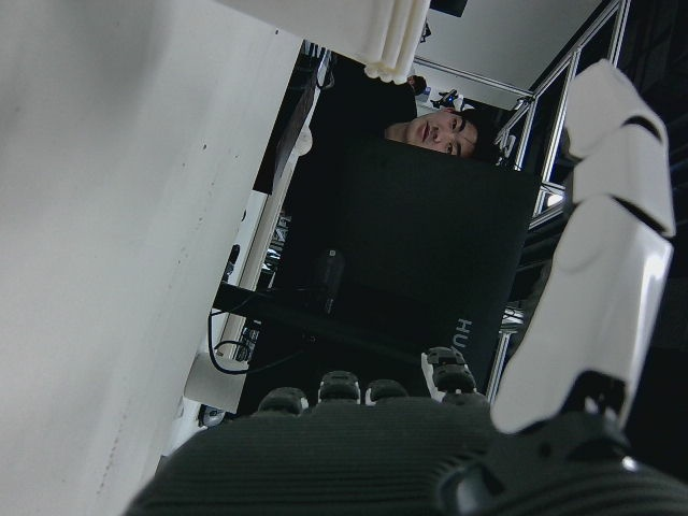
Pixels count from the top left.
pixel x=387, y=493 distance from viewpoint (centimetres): 9.1
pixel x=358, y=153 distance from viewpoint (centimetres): 70.3
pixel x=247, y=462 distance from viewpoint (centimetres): 9.9
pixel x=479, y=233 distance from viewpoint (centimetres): 66.9
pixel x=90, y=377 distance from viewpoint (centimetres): 27.3
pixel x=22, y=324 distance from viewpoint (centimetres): 19.8
